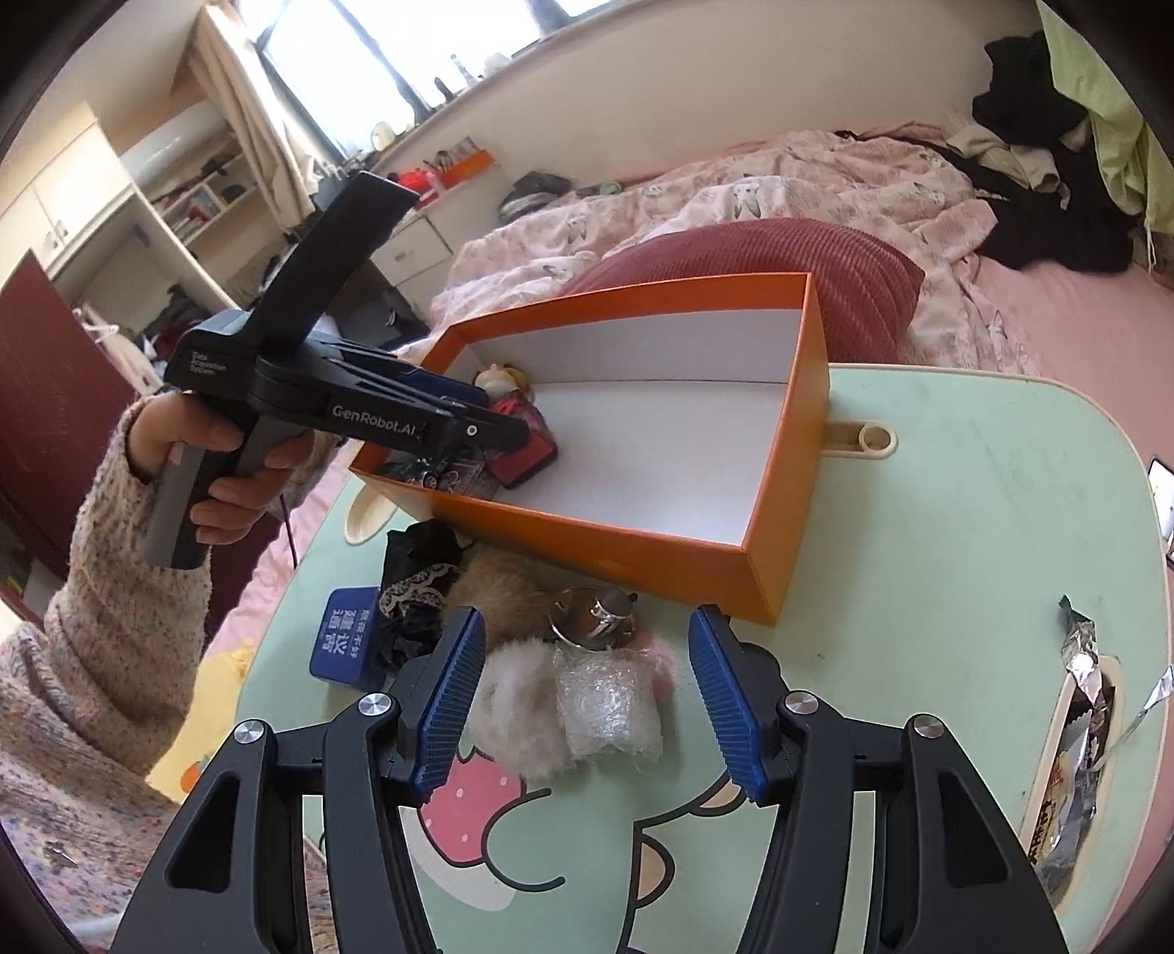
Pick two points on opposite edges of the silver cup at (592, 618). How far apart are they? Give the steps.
Real size: about 3.4 cm
Opposite edges: (550, 618), (635, 618)
Size in pixels = 635 - 550 = 85 px
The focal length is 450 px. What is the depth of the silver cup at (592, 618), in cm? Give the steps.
Distance = focal length * real size / size in pixels = 450 * 3.4 / 85 = 18.0 cm
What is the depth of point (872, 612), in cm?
13.9
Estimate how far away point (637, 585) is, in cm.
18.5
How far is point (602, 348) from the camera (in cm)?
25.7
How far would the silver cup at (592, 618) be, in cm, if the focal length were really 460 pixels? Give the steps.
Distance = focal length * real size / size in pixels = 460 * 3.4 / 85 = 18.4 cm
